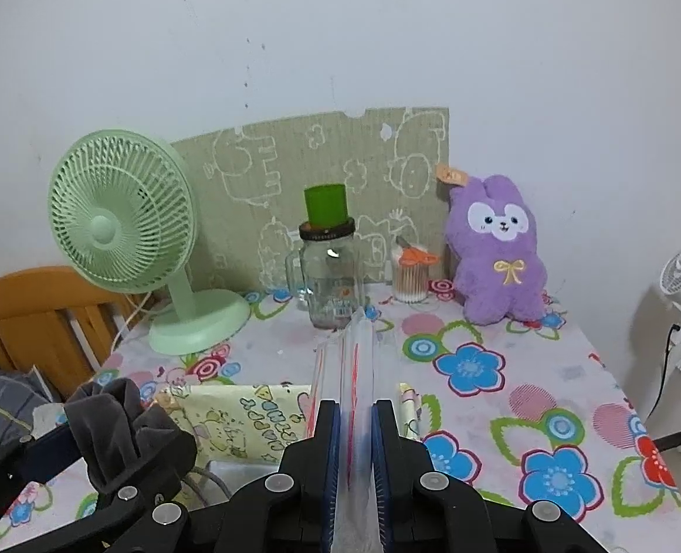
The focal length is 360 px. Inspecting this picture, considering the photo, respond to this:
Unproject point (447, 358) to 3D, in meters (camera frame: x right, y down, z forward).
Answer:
(0.123, 0.093, 0.396)

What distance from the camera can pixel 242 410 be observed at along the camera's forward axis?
24.8cm

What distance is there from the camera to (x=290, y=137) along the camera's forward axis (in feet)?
1.707

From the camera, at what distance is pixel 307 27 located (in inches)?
17.47

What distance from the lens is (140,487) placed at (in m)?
0.094

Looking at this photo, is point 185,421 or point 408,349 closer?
point 185,421

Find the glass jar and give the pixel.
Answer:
(330,277)

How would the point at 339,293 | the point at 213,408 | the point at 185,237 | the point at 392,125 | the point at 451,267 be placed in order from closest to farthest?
the point at 213,408 < the point at 185,237 < the point at 339,293 < the point at 392,125 < the point at 451,267

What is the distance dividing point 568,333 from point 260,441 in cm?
40.0

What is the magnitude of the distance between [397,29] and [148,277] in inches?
18.91

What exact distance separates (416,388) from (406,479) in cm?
30.1

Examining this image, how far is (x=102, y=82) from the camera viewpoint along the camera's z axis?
1.561 ft

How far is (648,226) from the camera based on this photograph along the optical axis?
1.658ft

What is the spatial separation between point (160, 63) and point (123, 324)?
527 mm

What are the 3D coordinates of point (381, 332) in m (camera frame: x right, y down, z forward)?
(0.053, 0.072, 0.462)

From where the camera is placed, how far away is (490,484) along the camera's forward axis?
240 millimetres

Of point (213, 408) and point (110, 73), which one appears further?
point (110, 73)

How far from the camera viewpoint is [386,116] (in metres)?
0.496

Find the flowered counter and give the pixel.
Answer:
[532,388]

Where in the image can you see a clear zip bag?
(354,388)

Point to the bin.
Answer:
(244, 418)
